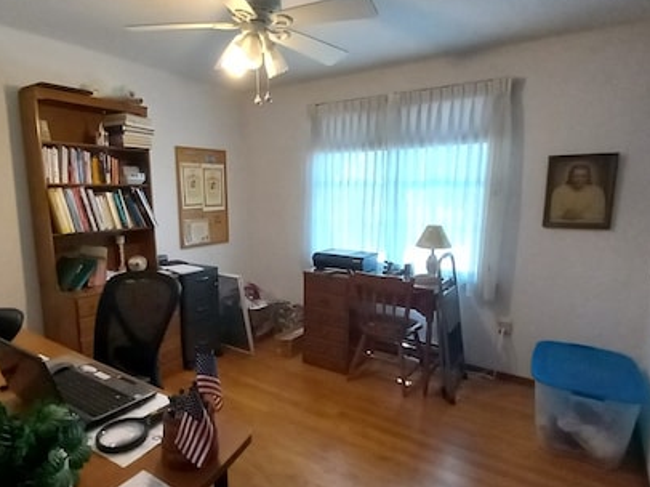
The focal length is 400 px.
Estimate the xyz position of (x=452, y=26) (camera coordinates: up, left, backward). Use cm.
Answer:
(128, -74, -248)

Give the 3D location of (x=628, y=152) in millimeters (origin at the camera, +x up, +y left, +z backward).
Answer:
(536, -1806, -2553)

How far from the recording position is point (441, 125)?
3.03 meters

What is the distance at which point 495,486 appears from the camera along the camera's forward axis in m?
1.93

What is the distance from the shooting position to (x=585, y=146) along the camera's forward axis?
2.66 meters

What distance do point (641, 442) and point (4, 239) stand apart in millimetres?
3826

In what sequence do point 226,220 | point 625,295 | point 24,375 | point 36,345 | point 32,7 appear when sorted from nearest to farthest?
point 24,375 < point 36,345 < point 32,7 < point 625,295 < point 226,220

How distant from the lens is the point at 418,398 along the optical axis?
273 centimetres

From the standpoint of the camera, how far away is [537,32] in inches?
103

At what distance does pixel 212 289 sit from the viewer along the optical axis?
3.16 metres

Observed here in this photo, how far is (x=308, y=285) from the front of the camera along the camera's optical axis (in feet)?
10.4

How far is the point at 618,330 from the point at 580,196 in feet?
2.91

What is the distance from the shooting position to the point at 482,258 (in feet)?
9.68

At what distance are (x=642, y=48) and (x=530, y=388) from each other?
221 centimetres

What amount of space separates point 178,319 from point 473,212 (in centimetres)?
235

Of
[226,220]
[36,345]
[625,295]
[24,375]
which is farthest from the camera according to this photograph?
[226,220]

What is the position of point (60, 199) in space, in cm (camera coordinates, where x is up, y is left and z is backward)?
(27, 167, -239)

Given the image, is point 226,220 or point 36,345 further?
point 226,220

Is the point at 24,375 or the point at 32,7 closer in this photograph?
the point at 24,375

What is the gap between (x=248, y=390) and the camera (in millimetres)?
2774

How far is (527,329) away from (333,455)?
1.71 metres

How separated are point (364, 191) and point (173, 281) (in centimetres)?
201

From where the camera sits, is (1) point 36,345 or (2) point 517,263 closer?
(1) point 36,345
